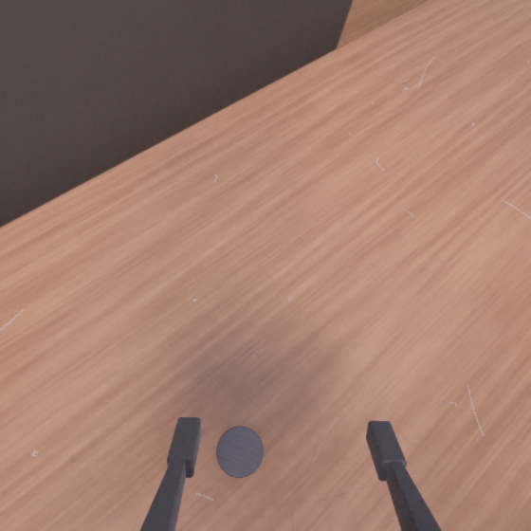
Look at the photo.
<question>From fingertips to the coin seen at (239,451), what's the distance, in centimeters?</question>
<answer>4.6 cm</answer>
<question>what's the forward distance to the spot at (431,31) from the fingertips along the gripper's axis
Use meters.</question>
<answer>0.244 m</answer>
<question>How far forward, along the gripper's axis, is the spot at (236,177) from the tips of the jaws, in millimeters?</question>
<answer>125 mm</answer>
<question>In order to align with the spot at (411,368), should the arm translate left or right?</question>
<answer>right</answer>
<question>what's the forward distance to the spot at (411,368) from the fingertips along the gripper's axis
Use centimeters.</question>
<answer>5.9 cm</answer>
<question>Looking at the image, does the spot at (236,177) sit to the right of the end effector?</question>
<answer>no</answer>
